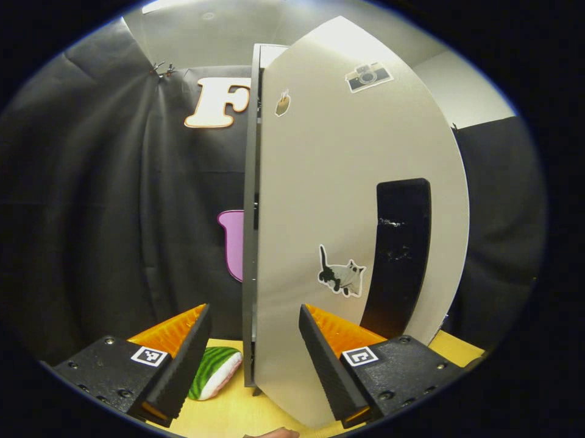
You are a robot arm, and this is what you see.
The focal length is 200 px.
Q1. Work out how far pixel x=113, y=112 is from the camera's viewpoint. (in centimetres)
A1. 30.2

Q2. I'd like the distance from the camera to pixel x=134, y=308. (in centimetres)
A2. 38.8

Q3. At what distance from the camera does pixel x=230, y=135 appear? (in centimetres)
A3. 58.4

